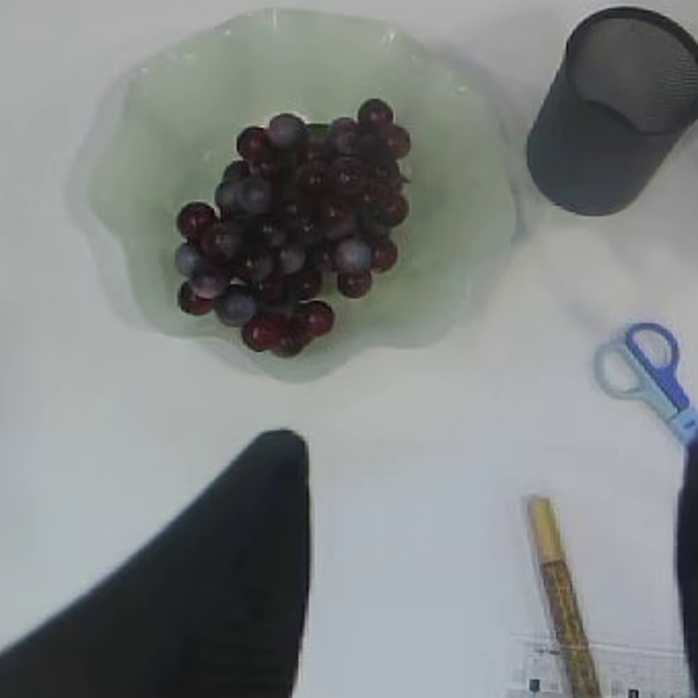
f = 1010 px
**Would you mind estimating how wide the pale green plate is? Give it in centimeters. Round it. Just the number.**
21

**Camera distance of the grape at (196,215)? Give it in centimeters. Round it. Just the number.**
49

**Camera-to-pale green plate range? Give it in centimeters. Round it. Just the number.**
59

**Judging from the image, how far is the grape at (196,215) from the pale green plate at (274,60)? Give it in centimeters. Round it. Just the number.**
14

